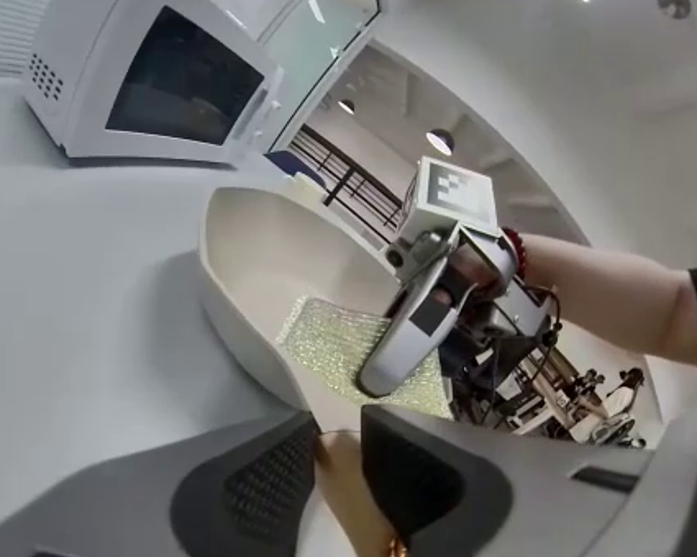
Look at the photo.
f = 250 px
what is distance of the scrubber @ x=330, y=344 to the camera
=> The depth is 16 cm.
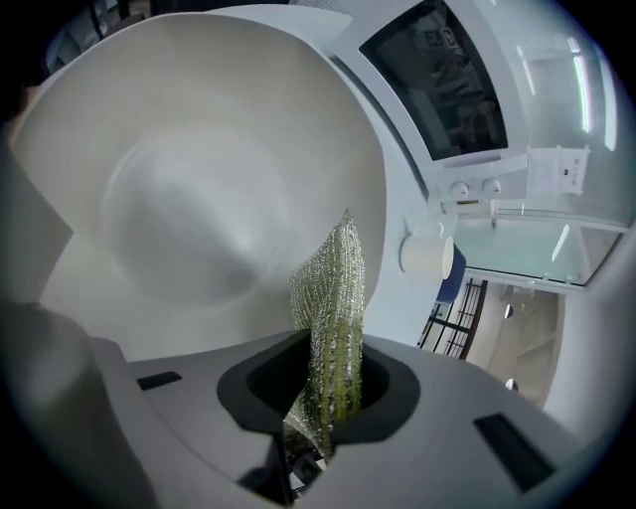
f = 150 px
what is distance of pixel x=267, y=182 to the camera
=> The depth is 14 cm.
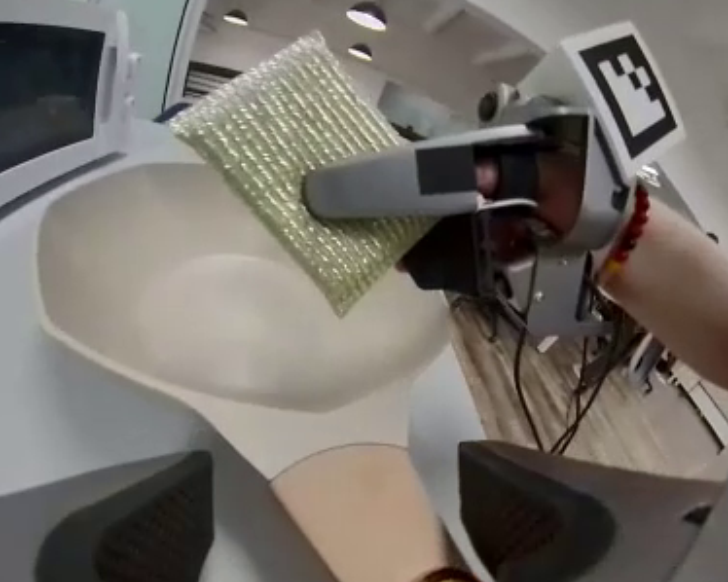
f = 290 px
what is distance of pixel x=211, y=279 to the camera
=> The depth is 28 cm.
